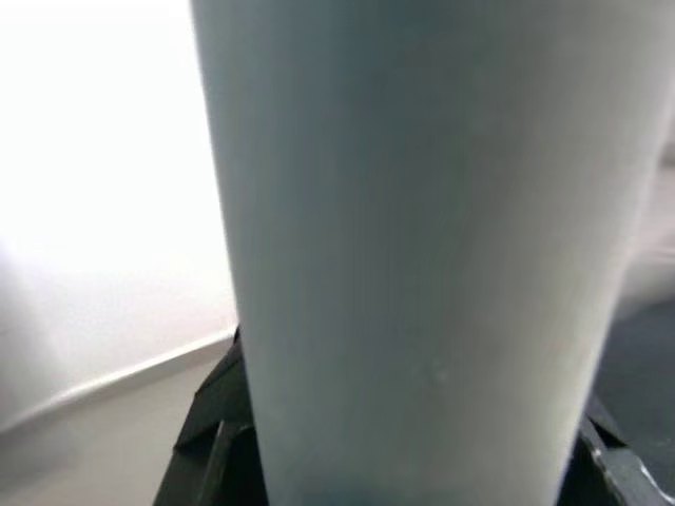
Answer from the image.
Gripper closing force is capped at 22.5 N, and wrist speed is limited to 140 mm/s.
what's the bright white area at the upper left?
It looks like a white wall.
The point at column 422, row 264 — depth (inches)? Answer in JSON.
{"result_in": 1.8}
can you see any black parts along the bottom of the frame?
Yes, there are black parts at the bottom on both sides.
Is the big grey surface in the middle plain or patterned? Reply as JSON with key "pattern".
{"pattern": "plain"}
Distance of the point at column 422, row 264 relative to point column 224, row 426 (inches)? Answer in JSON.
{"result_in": 1.6}
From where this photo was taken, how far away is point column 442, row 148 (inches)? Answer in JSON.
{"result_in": 1.6}
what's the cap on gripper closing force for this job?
The gripper closing force is capped at 22.5 N.
